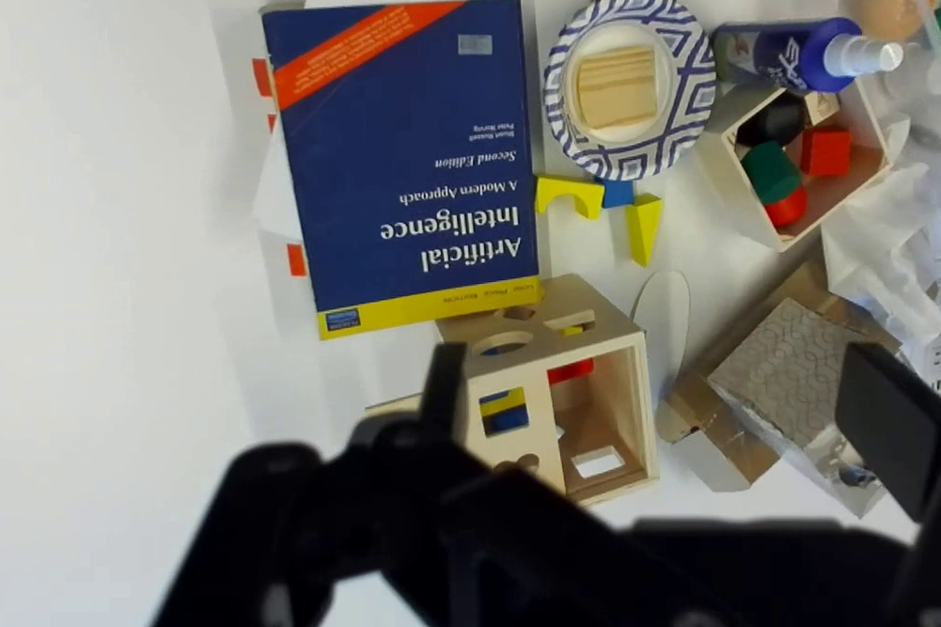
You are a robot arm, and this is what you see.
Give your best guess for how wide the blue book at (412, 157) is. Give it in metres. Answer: approximately 0.181m
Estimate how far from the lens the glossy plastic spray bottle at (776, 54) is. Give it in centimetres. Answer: approximately 51.8cm
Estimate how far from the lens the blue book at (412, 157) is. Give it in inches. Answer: approximately 20.5in
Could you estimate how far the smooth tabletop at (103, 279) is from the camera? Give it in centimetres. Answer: approximately 53.6cm
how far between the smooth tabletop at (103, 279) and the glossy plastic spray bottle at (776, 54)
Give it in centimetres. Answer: approximately 54.3cm
